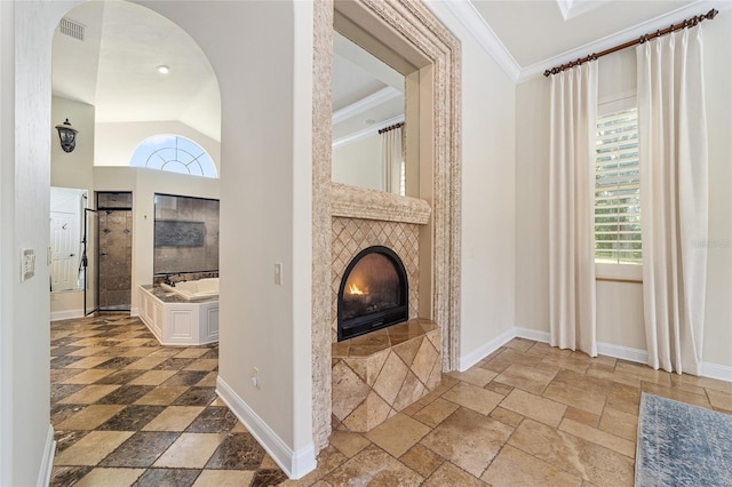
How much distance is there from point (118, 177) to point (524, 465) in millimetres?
6644

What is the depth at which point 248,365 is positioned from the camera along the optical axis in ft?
6.57

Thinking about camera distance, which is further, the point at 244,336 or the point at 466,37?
the point at 466,37

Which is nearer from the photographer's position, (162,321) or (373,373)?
(373,373)

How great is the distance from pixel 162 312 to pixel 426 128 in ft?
12.1

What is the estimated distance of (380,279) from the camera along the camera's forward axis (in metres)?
2.59

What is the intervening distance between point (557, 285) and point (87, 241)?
23.1ft

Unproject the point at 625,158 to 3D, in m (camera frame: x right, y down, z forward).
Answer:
(2.76, -0.91, 3.14)

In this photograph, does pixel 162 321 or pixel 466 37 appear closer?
pixel 466 37

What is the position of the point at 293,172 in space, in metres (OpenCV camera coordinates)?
(-0.39, -0.38, 1.58)

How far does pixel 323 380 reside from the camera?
177 cm

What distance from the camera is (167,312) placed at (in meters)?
3.52

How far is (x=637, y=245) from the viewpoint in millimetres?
3076

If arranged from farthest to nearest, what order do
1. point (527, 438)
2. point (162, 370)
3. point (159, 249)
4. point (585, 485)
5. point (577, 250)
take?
point (159, 249), point (577, 250), point (162, 370), point (527, 438), point (585, 485)

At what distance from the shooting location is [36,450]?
135 cm

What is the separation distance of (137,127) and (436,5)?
6.62m

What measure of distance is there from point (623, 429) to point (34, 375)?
338 cm

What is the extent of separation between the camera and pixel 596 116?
3.27 m

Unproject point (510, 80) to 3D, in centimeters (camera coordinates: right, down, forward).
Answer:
(185, -209, 378)

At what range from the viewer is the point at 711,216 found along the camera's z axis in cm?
269

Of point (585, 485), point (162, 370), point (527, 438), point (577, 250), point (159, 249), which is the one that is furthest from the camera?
point (159, 249)

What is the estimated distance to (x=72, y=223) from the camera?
478 cm

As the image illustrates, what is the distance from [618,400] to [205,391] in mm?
3321
